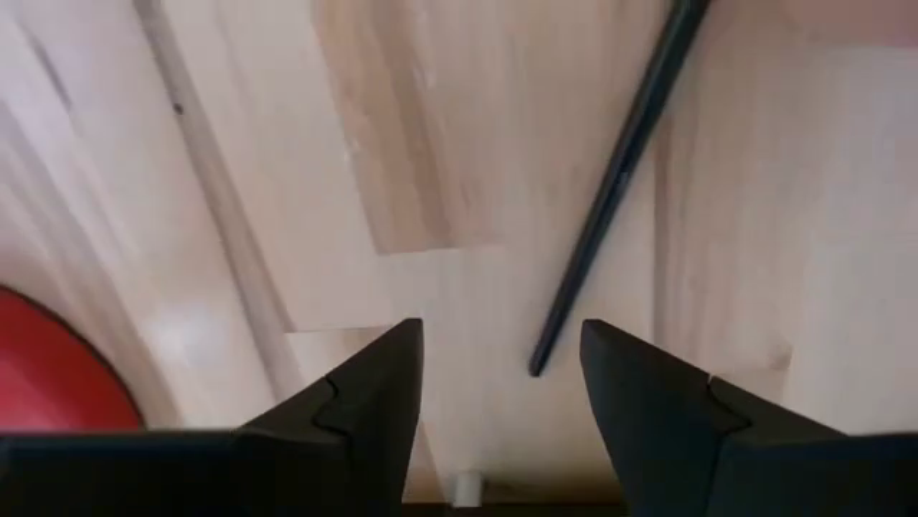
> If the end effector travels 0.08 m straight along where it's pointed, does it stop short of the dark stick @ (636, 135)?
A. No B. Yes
A
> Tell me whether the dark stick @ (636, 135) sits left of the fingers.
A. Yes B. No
B
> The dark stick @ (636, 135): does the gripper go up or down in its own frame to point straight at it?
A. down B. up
B
